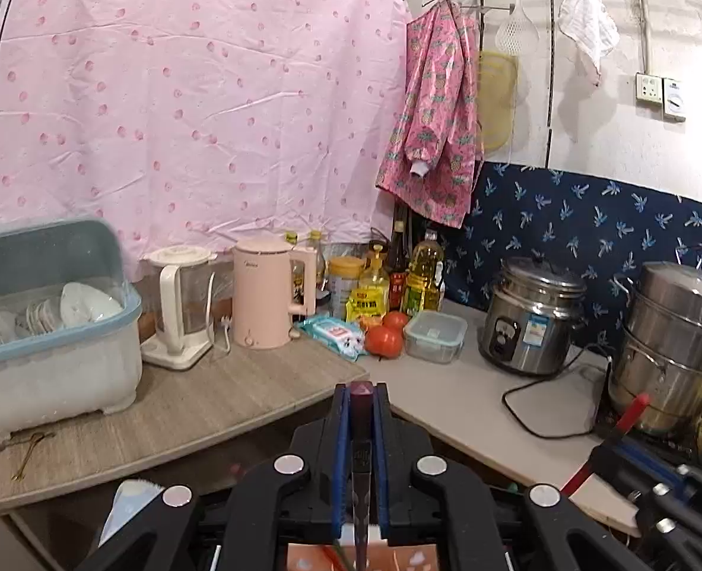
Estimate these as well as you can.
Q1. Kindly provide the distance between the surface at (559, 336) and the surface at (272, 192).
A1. approx. 81.0 cm

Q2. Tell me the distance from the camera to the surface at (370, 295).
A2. approx. 97.4 cm

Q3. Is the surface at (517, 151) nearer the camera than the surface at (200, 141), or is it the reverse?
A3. the surface at (200, 141)

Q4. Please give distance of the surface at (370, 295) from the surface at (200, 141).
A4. approx. 58.0 cm

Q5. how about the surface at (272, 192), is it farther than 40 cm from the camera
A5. yes

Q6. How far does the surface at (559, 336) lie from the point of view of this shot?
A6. approx. 77.2 cm

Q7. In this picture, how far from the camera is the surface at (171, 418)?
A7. approx. 54.0 cm

